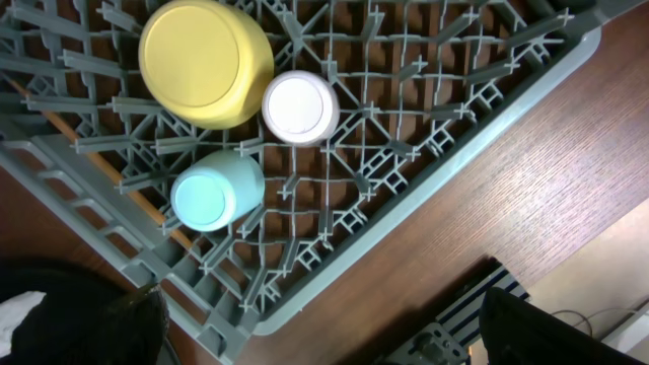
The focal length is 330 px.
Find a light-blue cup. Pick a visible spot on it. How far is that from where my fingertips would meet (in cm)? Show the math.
Where the fingertips would meet: at (320, 302), depth ≈ 9.5 cm
Light-blue cup: at (217, 191), depth ≈ 27.8 cm
Ahead = object depth − fingertip depth = 27.8 − 9.5 = 18.3 cm
Right of the fingertips ≈ -8.8 cm
Down from the fingertips ≈ -2.7 cm
Distance = √(ahead² + right² + down²) = √(18.3² + (-8.8)² + (-2.7)²) = 20.5 cm
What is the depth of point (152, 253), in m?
0.34
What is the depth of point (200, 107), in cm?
28.1
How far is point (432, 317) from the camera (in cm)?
41.4
